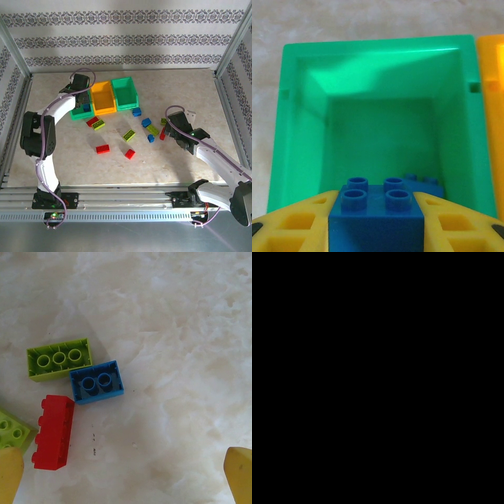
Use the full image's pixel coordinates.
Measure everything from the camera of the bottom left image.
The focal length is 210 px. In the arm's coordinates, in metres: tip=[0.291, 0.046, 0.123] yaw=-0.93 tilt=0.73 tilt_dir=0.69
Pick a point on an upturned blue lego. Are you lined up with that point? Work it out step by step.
Upturned blue lego: at (96, 382)
Where the gripper would land if it went straight down: (127, 448)
Gap right in the picture ≈ -0.030 m
Gap up in the picture ≈ 0.065 m
Picture right, in the arm's axes = (cos(yaw), sin(yaw)) = (cos(-0.93), sin(-0.93)) = (0.598, -0.802)
Picture up, in the arm's axes = (-sin(yaw), cos(yaw)) = (0.802, 0.598)
Move = gap right × picture right + gap up × picture up = -0.030 × (0.598, -0.802) + 0.065 × (0.802, 0.598) = (0.034, 0.063) m
Goal = tip + move = (0.291, 0.046) + (0.034, 0.063) = (0.325, 0.109) m
Distance to move = √(0.034² + 0.063²) = 0.072 m
Lined up (within 0.02 m)? 0.072 ≥ 0.02, so no
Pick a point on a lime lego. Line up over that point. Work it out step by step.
Lime lego: at (59, 358)
Where the gripper would land if it went straight down: (127, 448)
Gap right in the picture ≈ -0.070 m
Gap up in the picture ≈ 0.090 m
Picture right, in the arm's axes = (cos(yaw), sin(yaw)) = (cos(-0.93), sin(-0.93)) = (0.598, -0.802)
Picture up, in the arm's axes = (-sin(yaw), cos(yaw)) = (0.802, 0.598)
Move = gap right × picture right + gap up × picture up = -0.070 × (0.598, -0.802) + 0.090 × (0.802, 0.598) = (0.030, 0.110) m
Goal = tip + move = (0.291, 0.046) + (0.030, 0.110) = (0.321, 0.156) m
Distance to move = √(0.030² + 0.110²) = 0.114 m
Already lined up (within 0.02 m)? 0.114 ≥ 0.02, so no
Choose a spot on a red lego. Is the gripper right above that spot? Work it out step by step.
Red lego: at (54, 431)
Where the gripper would land if it went straight down: (127, 448)
Gap right in the picture ≈ -0.064 m
Gap up in the picture ≈ 0.015 m
Picture right, in the arm's axes = (cos(yaw), sin(yaw)) = (cos(-0.93), sin(-0.93)) = (0.598, -0.802)
Picture up, in the arm's axes = (-sin(yaw), cos(yaw)) = (0.802, 0.598)
Move = gap right × picture right + gap up × picture up = -0.064 × (0.598, -0.802) + 0.015 × (0.802, 0.598) = (-0.026, 0.060) m
Goal = tip + move = (0.291, 0.046) + (-0.026, 0.060) = (0.265, 0.106) m
Distance to move = √((-0.026)² + 0.060²) = 0.065 m
Lined up (within 0.02 m)? 0.065 ≥ 0.02, so no
